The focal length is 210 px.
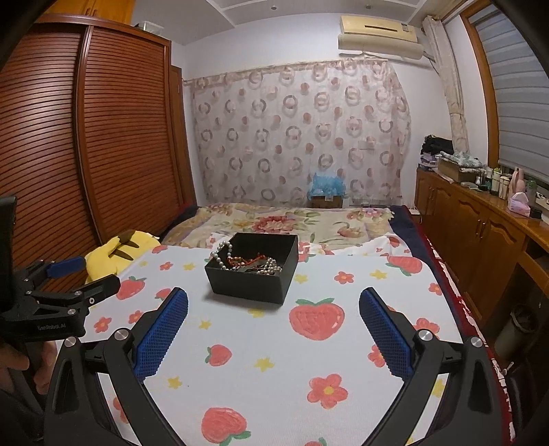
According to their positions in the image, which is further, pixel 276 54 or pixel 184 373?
pixel 276 54

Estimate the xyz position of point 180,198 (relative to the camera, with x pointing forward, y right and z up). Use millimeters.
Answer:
(1398, -665, 234)

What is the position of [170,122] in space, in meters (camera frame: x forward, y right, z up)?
(1.178, -0.702, 0.742)

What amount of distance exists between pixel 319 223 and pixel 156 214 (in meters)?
1.004

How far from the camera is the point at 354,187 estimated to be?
2020 mm

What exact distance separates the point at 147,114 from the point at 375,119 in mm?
1937

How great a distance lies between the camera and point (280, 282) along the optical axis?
0.963 ft

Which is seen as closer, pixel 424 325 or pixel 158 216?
pixel 424 325

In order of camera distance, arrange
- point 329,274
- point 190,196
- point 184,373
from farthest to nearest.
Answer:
point 190,196, point 329,274, point 184,373

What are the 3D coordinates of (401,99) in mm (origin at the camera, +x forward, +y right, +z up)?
(1503, 1275, 1309)

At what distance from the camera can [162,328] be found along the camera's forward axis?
8.0cm

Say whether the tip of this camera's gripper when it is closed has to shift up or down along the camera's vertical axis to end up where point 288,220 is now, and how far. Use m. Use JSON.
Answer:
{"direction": "up", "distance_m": 0.105}

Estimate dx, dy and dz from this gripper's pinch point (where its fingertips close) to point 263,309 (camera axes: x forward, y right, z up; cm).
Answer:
(17.8, -1.7, -8.3)

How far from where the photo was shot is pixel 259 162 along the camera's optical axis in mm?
2143

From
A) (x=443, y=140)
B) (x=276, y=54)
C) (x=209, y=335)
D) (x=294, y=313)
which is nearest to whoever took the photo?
(x=209, y=335)

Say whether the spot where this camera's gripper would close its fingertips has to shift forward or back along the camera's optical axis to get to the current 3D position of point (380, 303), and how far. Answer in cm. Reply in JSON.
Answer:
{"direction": "back", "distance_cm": 4.2}

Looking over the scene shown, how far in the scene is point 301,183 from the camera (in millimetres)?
2155

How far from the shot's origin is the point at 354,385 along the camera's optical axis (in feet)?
0.576

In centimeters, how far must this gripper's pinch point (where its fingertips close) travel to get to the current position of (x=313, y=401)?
15.4

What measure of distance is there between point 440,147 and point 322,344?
2.098 m

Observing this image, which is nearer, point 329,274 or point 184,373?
point 184,373

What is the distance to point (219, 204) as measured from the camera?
5.224ft

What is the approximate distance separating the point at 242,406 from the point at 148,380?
132 millimetres

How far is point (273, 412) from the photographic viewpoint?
0.526 ft

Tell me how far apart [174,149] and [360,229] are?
1.315 metres

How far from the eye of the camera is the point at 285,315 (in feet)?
0.960

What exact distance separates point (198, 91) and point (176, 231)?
1780 mm
